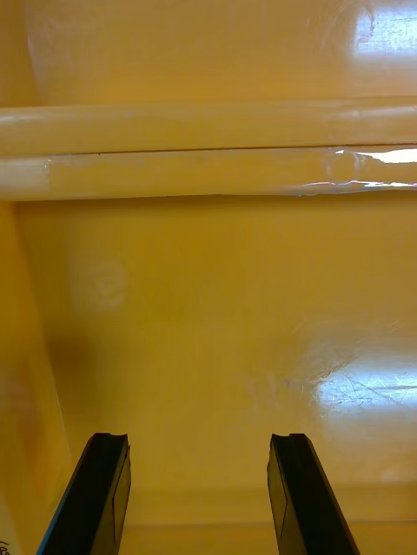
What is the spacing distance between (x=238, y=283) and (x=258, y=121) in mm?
106

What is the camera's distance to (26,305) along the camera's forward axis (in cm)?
20.1

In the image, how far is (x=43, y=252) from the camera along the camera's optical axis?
19.7cm

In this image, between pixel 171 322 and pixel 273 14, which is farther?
pixel 171 322

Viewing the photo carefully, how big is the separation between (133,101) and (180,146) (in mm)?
73

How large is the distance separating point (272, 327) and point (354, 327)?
0.172ft

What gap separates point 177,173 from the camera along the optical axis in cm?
11.9

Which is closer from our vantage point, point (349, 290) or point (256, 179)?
point (256, 179)

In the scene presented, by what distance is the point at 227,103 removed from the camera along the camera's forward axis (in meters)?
0.11

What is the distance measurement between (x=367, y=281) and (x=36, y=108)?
18.9 centimetres

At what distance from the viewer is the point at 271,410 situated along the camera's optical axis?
237mm

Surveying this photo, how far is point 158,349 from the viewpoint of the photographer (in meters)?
0.22

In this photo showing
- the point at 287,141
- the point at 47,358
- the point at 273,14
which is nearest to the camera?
the point at 287,141

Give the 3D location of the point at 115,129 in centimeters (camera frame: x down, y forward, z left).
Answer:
(-4.9, 11.4, 2.9)

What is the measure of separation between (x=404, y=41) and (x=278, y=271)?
0.13m

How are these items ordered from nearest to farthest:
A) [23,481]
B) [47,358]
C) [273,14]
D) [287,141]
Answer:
1. [287,141]
2. [273,14]
3. [23,481]
4. [47,358]

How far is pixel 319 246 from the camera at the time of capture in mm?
197

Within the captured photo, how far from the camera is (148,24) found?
0.16 metres

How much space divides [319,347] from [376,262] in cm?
6.3

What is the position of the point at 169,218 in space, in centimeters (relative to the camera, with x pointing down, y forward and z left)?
(-3.3, 19.1, 1.7)

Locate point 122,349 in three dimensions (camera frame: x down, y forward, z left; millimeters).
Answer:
(46, 219, 50)

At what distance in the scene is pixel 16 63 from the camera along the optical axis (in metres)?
0.16

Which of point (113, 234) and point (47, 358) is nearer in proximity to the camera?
point (113, 234)
